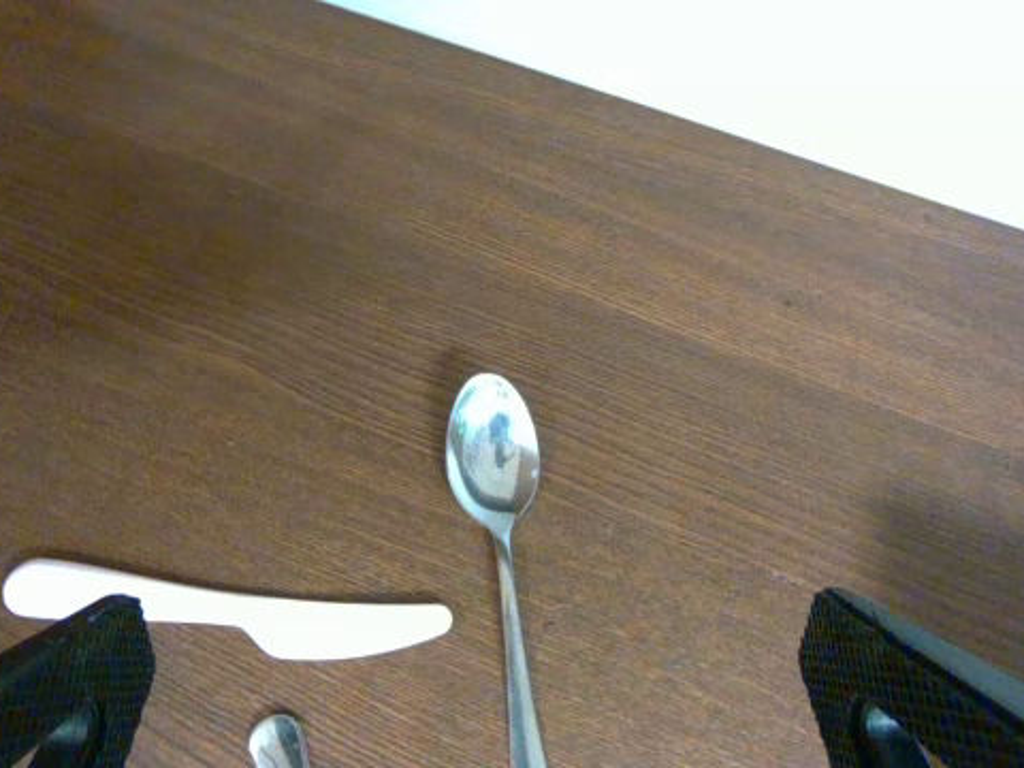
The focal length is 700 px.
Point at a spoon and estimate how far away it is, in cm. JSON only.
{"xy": [491, 434], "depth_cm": 29.6}
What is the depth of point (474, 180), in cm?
38.5
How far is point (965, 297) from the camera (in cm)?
36.8
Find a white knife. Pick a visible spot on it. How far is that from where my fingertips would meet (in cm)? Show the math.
Where the fingertips would meet: at (476, 631), depth ~ 9.5 cm
White knife: at (306, 630), depth ~ 27.6 cm
Ahead = object depth - fingertip depth = 27.6 - 9.5 = 18.1 cm
Right of the fingertips ~ -7.0 cm
Down from the fingertips ~ 6.4 cm
Distance = sqrt(ahead**2 + right**2 + down**2) = sqrt(18.1**2 + (-7.0)**2 + 6.4**2) = 20.4 cm
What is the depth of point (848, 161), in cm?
40.1
